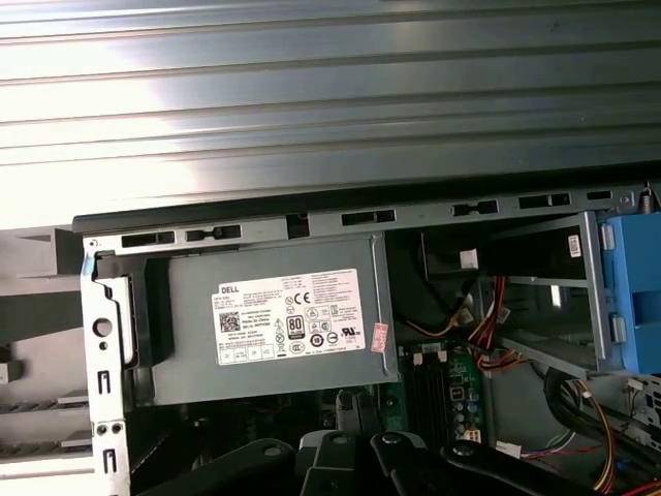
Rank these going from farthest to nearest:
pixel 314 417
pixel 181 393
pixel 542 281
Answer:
pixel 314 417
pixel 542 281
pixel 181 393

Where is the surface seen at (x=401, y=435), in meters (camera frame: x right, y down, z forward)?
(0.020, 0.051, 0.114)

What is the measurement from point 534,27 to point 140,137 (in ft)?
1.269

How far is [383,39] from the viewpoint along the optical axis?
0.383 metres

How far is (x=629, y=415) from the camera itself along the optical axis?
14.30 inches

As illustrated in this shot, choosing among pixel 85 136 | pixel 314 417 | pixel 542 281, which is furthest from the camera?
pixel 85 136

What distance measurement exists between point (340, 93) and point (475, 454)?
0.345 m

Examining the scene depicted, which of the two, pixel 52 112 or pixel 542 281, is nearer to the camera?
pixel 542 281

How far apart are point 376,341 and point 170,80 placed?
31.9cm

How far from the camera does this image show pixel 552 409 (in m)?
0.321

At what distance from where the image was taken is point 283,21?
383 mm

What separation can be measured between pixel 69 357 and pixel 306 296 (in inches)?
10.81

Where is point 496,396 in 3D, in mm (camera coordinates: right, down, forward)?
(149, 128, 364)

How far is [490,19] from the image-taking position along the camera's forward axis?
38.5 centimetres

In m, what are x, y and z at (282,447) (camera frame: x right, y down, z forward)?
(-0.012, 0.049, 0.103)

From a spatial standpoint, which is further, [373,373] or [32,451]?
[32,451]

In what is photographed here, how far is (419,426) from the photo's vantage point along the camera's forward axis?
1.141 ft

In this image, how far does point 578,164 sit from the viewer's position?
380 millimetres

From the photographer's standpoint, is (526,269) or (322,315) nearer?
(322,315)

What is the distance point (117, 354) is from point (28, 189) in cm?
27.3

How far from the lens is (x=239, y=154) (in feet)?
1.241

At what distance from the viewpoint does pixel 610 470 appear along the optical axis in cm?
29.3

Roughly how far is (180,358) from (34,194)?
278 millimetres
